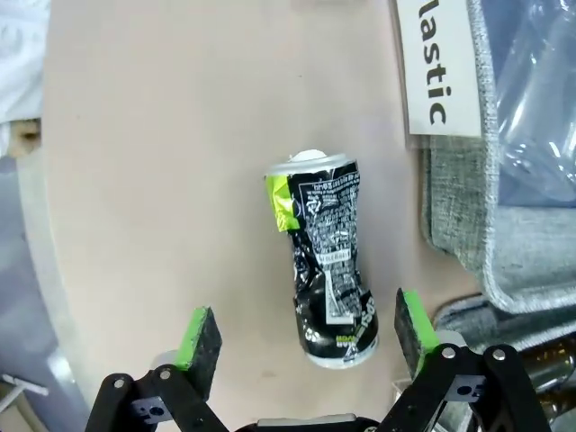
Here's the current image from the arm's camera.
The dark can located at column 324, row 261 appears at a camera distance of 18.7 centimetres.
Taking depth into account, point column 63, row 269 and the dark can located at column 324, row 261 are 23.6 centimetres apart.
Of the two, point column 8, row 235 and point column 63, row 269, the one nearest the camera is point column 63, row 269.
